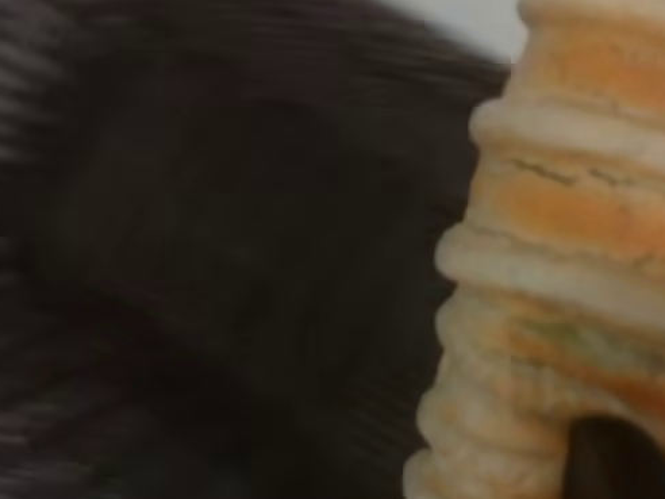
### Checking: how far is point (x=348, y=319) from my camera right now?
1. 12.6 in
2. 7.8 in
1

### More than 20 in between the camera and point (x=345, y=161)?
1. Yes
2. No
2

### Does point (x=610, y=496) lie farther from the camera than point (x=148, y=181)?
1. Yes
2. No
2

### Would you say point (x=261, y=118) lies more than 8 in from where the camera is?
1. Yes
2. No
1

### What depth would a depth sensor at the camera report for point (x=242, y=179)?
1. 6.5 in
2. 13.5 in
2

